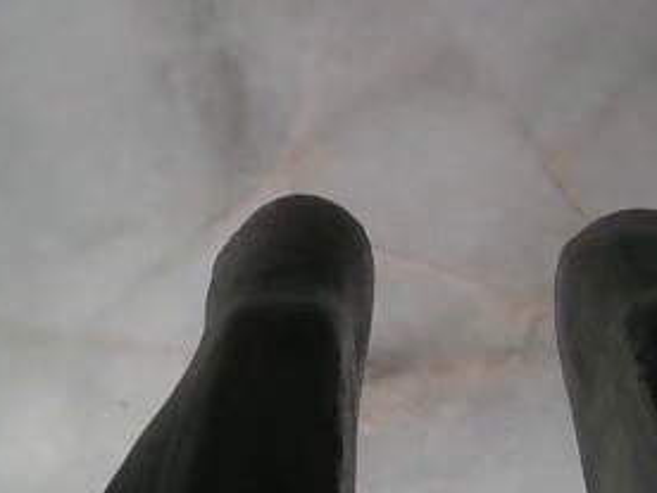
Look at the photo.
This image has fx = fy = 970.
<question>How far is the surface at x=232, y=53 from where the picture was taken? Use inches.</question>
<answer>26.3 in</answer>
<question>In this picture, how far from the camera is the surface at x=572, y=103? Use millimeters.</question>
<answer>614 mm</answer>
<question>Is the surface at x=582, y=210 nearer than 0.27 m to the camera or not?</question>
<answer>no</answer>
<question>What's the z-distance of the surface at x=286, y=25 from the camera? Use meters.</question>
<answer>0.657 m</answer>
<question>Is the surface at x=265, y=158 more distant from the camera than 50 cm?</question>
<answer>yes</answer>
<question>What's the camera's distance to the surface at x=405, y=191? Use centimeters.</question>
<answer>64.4 cm</answer>
